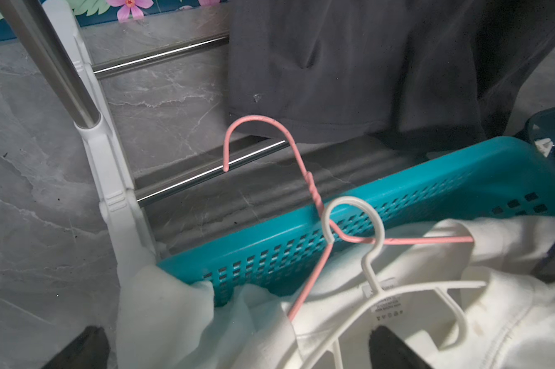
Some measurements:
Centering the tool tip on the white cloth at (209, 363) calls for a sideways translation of 1.8 cm left.
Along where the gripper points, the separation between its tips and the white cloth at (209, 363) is 3.2 cm.
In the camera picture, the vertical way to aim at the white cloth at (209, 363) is down.
